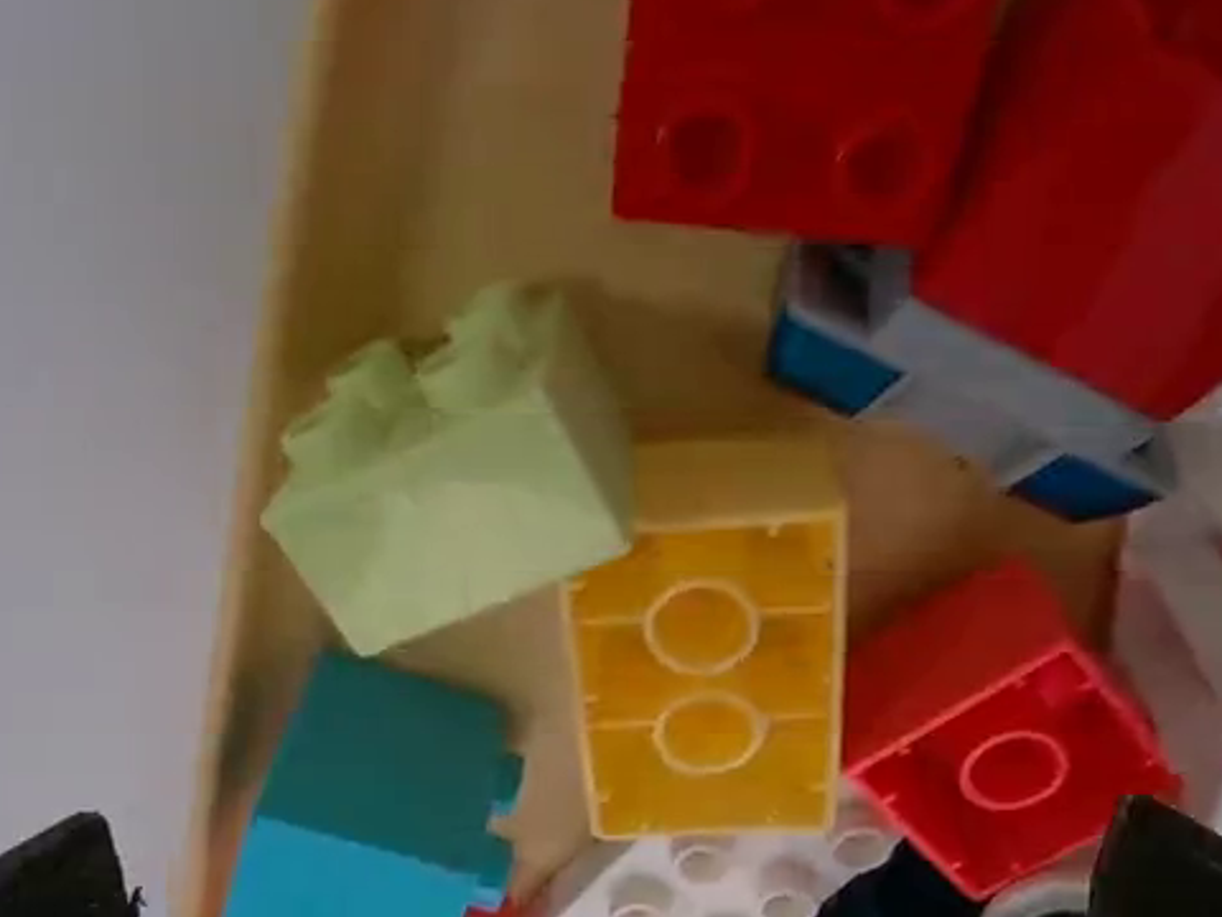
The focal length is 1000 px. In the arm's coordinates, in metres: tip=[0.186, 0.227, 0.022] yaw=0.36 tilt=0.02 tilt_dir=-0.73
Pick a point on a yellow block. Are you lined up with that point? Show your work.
Yellow block: pixel (706, 709)
Spot straight below the gripper: (606, 682)
Offset right in the picture: about 0.013 m
Offset up in the picture: about -0.006 m
Picture right, in the arm's axes = (cos(yaw), sin(yaw)) = (cos(0.36), sin(0.36)) = (0.936, 0.352)
Picture up, in the arm's axes = (-sin(yaw), cos(yaw)) = (-0.352, 0.936)
Move = offset right * picture right + offset up * picture up = 0.013 * (0.936, 0.352) + (-0.006) * (-0.352, 0.936) = (0.014, -0.001) m
Target = tip + move = (0.186, 0.227) + (0.014, -0.001) = (0.200, 0.226) m
Distance to move = sqrt(0.014^2 + (-0.001)^2) = 0.014 m
Lined up (within 0.02 m)? 0.014 < 0.02, so yes
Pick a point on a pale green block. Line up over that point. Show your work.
Pale green block: pixel (462, 477)
Spot straight below the gripper: (606, 682)
Offset right in the picture: about -0.014 m
Offset up in the picture: about 0.031 m
Picture right, in the arm's axes = (cos(yaw), sin(yaw)) = (cos(0.36), sin(0.36)) = (0.936, 0.352)
Picture up, in the arm's axes = (-sin(yaw), cos(yaw)) = (-0.352, 0.936)
Move = offset right * picture right + offset up * picture up = -0.014 * (0.936, 0.352) + 0.031 * (-0.352, 0.936) = (-0.024, 0.024) m
Target = tip + move = (0.186, 0.227) + (-0.024, 0.024) = (0.162, 0.251) m
Distance to move = sqrt((-0.024)^2 + 0.024^2) = 0.034 m
Already lined up (within 0.02 m)? 0.034 >= 0.02, so no
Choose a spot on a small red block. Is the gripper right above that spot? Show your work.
Small red block: pixel (1011, 719)
Spot straight below the gripper: (606, 682)
Offset right in the picture: about 0.049 m
Offset up in the picture: about -0.006 m
Picture right, in the arm's axes = (cos(yaw), sin(yaw)) = (cos(0.36), sin(0.36)) = (0.936, 0.352)
Picture up, in the arm's axes = (-sin(yaw), cos(yaw)) = (-0.352, 0.936)
Move = offset right * picture right + offset up * picture up = 0.049 * (0.936, 0.352) + (-0.006) * (-0.352, 0.936) = (0.048, 0.012) m
Target = tip + move = (0.186, 0.227) + (0.048, 0.012) = (0.234, 0.239) m
Distance to move = sqrt(0.048^2 + 0.012^2) = 0.049 m
Lined up (within 0.02 m)? 0.049 >= 0.02, so no
